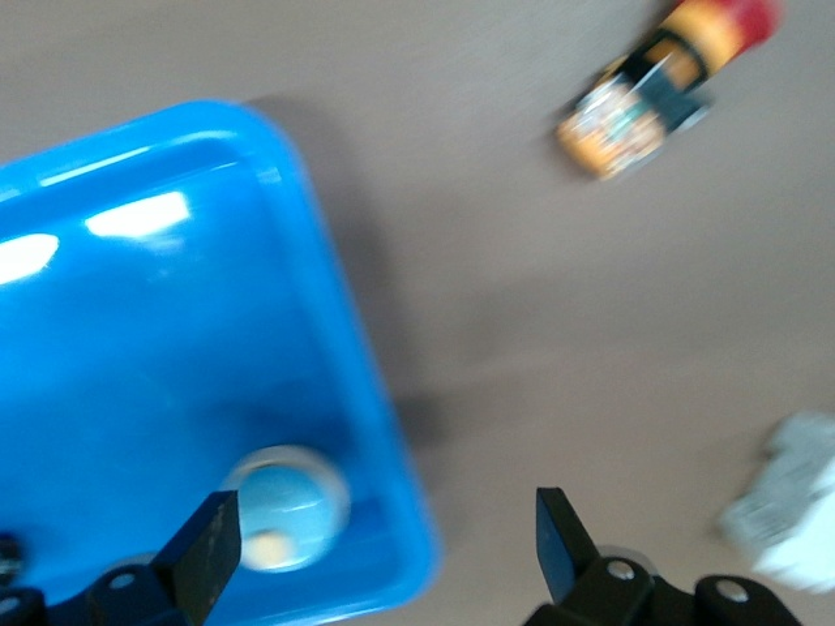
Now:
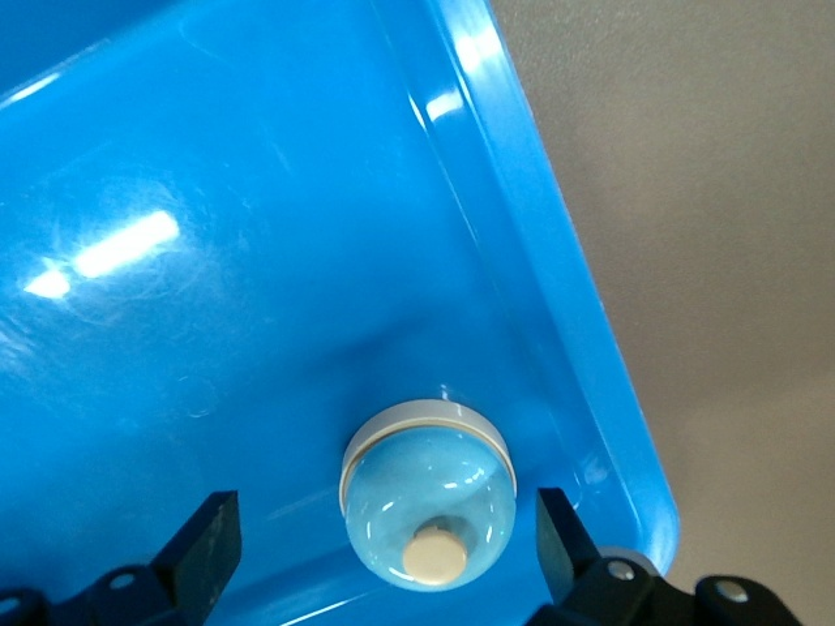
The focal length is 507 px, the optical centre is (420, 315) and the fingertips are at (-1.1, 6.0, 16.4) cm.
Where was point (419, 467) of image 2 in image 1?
[272, 493]
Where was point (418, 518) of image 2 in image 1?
[265, 525]
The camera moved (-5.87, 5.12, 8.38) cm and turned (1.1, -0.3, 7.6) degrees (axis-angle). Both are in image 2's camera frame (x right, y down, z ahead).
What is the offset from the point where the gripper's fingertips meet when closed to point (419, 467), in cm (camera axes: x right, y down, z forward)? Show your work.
Same point in image 1: (272, 493)
Lens distortion: small
Corrected for the turn = (272, 493) rotated by (-1.1, 0.3, -7.6) degrees = (299, 522)
Shift in x = 299 - 419 = -120 px
Pixels from centre = 299 - 420 = -121 px
Depth = (focal length * move right - pixels from centre * move ahead) / shift = (507 * (-5.87) - (-121) * 8.38) / (-120) = (-2976.09 - (-1013.98)) / (-120) = -1962.11 / (-120) = 16.4 cm
Right of the camera = (x - centre x) * depth / focal length = (419 - 420) * 16.4 / 507 = 0.0 cm
Down from the camera = (y - centre y) * depth / focal length = (467 - 315) * 16.4 / 507 = 4.9 cm
Offset = (right, down, depth) - fingertips = (0.0, 4.9, 16.4) - (-1.1, 6.0, 16.4) = (1.1, -1.1, 0.0) cm
Between the fingers? yes
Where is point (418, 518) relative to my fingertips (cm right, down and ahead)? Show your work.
Same point in image 1: (265, 525)
Lens distortion: small
Corrected for the turn = (265, 525) rotated by (-1.1, 0.3, -7.6) degrees = (297, 555)
Shift in x = 297 - 418 = -121 px
Pixels from centre = 297 - 420 = -123 px
Depth = (focal length * move right - pixels from centre * move ahead) / shift = (507 * (-5.87) - (-123) * 8.38) / (-121) = (-2976.09 - (-1030.74)) / (-121) = -1945.35 / (-121) = 16.1 cm
Right of the camera = (x - centre x) * depth / focal length = (418 - 420) * 16.1 / 507 = -0.1 cm
Down from the camera = (y - centre y) * depth / focal length = (518 - 315) * 16.1 / 507 = 6.4 cm
Offset = (right, down, depth) - fingertips = (-0.1, 6.4, 16.1) - (-1.1, 6.0, 16.4) = (1.0, 0.4, -0.3) cm
Between the fingers? yes
